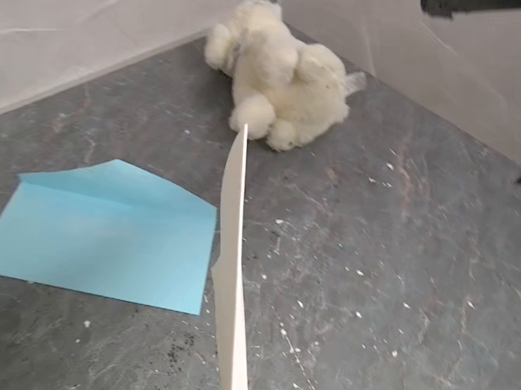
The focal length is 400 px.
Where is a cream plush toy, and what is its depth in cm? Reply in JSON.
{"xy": [294, 83], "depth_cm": 50.1}
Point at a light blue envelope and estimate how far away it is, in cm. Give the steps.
Location: (103, 229)
Endpoints: (84, 291), (110, 161)
Span in pixels = √((110 - 84)² + (291 - 161)²) = 133 px
True span ≈ 12.7 cm
Depth = focal length · true span / span in pixels = 400 · 12.7 / 133 = 38.2 cm
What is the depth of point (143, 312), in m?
0.377
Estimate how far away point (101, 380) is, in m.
0.335
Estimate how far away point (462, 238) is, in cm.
50.5
